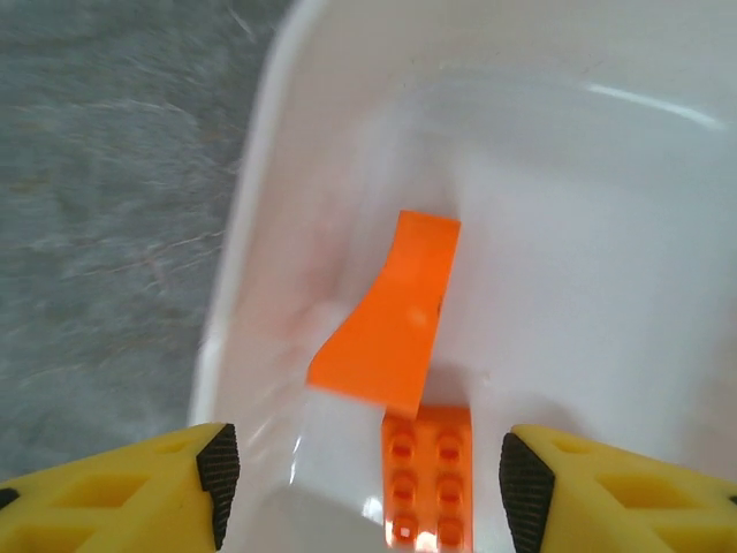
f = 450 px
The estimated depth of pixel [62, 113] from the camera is 0.19 metres.
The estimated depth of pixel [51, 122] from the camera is 0.19 metres.
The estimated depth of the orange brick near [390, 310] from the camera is 0.14 metres.
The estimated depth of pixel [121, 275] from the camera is 0.20 metres.
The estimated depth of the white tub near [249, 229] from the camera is 0.11 metres.
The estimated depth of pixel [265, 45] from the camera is 0.17 metres.
